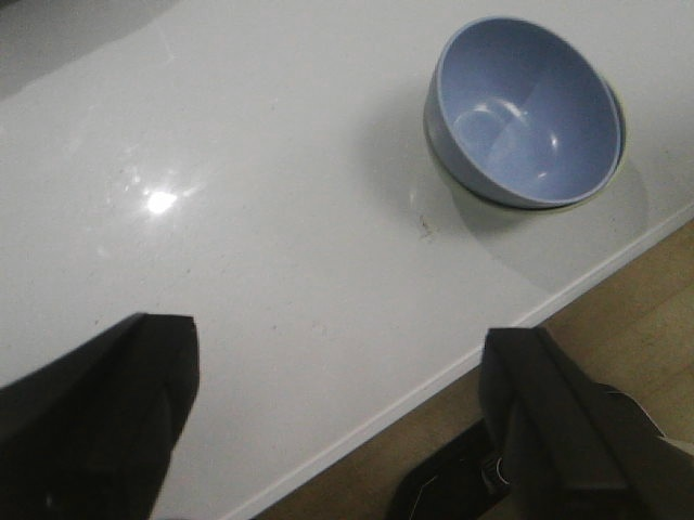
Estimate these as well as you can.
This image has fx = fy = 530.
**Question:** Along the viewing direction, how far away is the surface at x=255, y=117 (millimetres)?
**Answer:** It's about 429 millimetres away.

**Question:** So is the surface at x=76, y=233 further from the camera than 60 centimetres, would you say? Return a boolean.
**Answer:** False

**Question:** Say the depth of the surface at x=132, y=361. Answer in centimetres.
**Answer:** 9.2 centimetres or so.

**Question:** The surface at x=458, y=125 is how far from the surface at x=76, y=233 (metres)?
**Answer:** 0.296 metres or so.

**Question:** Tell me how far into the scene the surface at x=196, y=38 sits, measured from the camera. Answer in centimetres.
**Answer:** Approximately 45.7 centimetres.

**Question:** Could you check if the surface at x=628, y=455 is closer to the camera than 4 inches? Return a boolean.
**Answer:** True

